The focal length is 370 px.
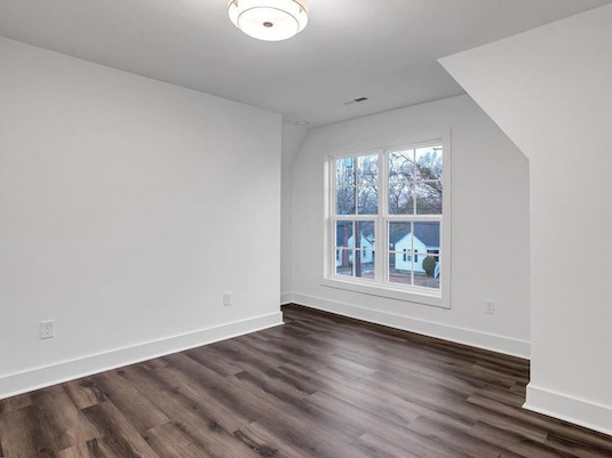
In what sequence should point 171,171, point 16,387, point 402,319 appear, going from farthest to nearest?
point 402,319 > point 171,171 > point 16,387

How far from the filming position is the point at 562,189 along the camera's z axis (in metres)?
2.28

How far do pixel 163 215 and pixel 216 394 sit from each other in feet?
5.46

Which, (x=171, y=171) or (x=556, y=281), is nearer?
(x=556, y=281)

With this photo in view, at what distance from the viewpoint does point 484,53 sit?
2583 mm

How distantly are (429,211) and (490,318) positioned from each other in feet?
4.07

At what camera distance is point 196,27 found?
243 centimetres

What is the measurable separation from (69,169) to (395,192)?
3.21 metres

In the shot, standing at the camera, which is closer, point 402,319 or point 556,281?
point 556,281

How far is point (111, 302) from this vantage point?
3111 millimetres

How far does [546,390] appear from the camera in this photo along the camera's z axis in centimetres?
234

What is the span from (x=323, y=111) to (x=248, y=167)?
1.08 meters

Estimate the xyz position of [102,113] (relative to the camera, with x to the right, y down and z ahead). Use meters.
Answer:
(-1.64, -0.93, 3.05)

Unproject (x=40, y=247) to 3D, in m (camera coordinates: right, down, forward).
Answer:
(-1.93, 0.13, 2.76)

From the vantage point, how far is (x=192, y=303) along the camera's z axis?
3.63 meters

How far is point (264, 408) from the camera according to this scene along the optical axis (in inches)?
95.2

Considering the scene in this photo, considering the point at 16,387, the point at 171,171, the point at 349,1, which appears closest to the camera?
the point at 349,1

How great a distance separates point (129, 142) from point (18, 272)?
1.28 meters

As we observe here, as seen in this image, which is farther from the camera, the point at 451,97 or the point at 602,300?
the point at 451,97

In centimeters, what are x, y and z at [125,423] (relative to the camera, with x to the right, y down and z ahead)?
(-108, 116, 224)

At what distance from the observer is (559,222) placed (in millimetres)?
2296

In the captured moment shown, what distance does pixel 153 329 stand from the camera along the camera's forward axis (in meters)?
3.36

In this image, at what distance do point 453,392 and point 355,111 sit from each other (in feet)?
10.0
